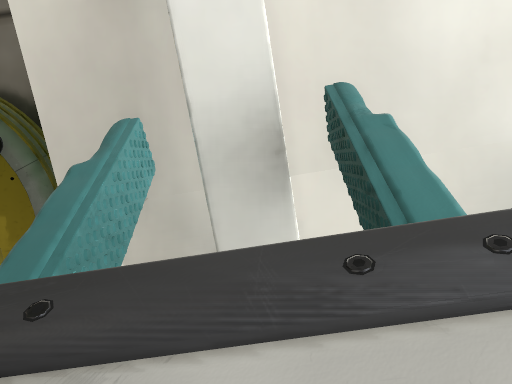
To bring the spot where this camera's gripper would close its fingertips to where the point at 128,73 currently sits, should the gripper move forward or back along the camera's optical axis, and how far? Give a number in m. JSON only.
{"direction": "forward", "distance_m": 0.067}

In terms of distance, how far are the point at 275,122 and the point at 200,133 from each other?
1.15 inches

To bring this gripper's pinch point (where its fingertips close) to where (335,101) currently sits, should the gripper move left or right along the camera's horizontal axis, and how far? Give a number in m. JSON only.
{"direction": "right", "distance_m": 0.035}

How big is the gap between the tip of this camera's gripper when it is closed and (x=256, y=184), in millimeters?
23

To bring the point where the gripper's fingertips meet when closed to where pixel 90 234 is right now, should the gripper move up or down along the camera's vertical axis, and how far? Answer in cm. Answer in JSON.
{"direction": "down", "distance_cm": 3.6}

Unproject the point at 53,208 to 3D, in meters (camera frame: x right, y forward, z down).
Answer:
(-0.055, 0.124, 0.004)

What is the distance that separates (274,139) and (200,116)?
30 mm

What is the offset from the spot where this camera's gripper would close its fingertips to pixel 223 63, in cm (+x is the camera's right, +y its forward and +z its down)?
(-0.4, -1.2, -2.3)

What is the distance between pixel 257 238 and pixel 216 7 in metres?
0.090

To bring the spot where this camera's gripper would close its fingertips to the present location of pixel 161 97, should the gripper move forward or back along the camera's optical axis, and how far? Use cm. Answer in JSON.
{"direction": "forward", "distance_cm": 7.1}

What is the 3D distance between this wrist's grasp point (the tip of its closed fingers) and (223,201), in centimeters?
2.9

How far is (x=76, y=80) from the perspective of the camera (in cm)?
24.9

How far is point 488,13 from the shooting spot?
0.257 metres

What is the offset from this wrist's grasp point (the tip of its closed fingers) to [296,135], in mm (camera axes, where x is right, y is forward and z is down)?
(31, 83, -8)

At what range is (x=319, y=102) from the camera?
0.263 meters

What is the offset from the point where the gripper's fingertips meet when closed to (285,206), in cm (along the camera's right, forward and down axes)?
(2.0, 0.4, 3.1)

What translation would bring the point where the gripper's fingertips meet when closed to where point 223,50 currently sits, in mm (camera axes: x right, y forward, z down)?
(-4, -14, -27)

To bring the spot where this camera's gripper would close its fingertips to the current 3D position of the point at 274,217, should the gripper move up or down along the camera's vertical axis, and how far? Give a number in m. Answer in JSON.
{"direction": "down", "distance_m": 0.035}

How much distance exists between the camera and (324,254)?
2.86 inches

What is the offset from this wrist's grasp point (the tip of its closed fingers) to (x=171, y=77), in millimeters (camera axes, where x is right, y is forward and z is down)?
(-38, 69, -38)
